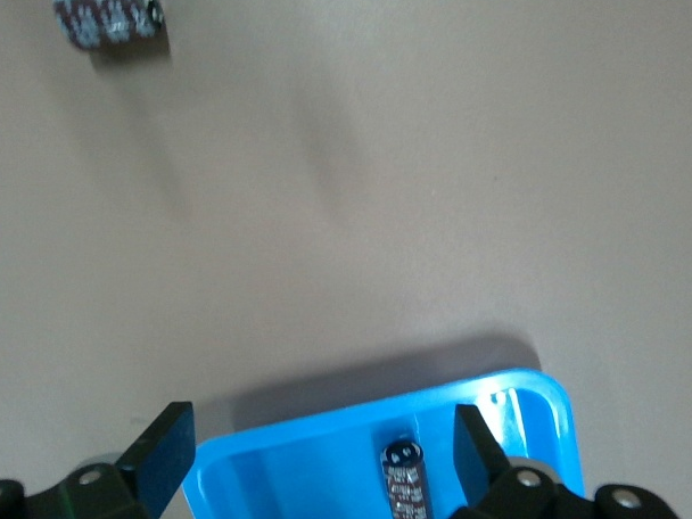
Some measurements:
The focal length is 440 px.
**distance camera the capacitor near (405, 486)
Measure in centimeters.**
29.4 cm

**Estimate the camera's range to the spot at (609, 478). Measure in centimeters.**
32.9 cm

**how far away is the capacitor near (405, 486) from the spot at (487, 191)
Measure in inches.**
8.0 in

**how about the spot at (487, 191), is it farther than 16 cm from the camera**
yes

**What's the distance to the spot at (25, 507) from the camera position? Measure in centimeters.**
10.1 cm

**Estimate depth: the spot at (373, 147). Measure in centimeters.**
27.1 cm

